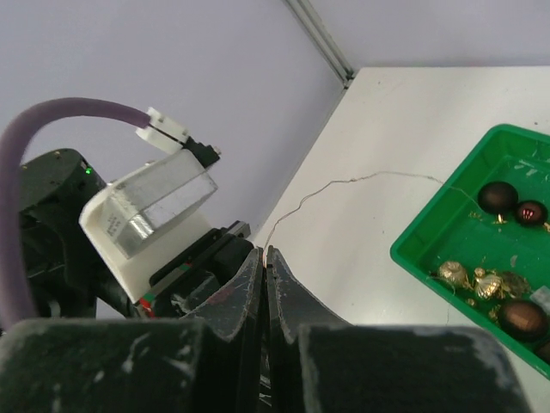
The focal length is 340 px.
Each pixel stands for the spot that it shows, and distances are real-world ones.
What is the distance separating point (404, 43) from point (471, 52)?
0.422 feet

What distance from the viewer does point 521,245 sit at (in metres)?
0.44

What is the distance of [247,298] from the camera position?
0.09 meters

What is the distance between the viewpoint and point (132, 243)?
0.463ft

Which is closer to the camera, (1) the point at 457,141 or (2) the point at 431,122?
(1) the point at 457,141

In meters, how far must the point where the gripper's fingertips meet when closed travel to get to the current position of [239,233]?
0.06

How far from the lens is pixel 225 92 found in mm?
706

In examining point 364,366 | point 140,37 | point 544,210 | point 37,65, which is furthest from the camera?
point 140,37

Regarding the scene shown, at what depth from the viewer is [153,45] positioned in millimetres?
600

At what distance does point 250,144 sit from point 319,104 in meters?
0.22

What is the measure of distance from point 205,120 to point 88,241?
0.54 metres

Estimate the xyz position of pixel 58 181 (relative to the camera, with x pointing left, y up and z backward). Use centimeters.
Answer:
(11.8, 1.5, -18.2)

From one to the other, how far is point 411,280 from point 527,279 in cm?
14.5

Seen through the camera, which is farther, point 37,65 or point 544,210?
point 37,65

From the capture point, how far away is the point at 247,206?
32.57 inches

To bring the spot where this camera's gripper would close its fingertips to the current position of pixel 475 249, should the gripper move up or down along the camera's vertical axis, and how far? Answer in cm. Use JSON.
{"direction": "down", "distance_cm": 3.7}

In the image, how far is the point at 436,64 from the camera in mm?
669

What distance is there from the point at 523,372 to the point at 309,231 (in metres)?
0.40

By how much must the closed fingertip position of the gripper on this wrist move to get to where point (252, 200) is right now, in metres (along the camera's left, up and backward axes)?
(0.052, 0.043, -0.682)

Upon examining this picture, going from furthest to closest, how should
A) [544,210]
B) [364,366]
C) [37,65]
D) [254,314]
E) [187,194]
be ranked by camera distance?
[37,65] > [544,210] > [187,194] > [254,314] > [364,366]

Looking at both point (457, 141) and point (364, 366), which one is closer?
point (364, 366)

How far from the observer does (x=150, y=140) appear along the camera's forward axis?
0.489 feet

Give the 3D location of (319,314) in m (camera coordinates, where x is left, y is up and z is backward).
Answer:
(-0.010, -0.025, -0.079)

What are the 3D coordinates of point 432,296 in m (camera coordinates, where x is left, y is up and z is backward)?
(-0.228, -0.126, -0.483)

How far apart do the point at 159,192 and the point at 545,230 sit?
1.619ft

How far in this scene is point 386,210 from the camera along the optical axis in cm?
59.3

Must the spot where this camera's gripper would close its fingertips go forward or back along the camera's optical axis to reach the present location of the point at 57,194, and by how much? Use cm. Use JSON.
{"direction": "forward", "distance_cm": 3.0}
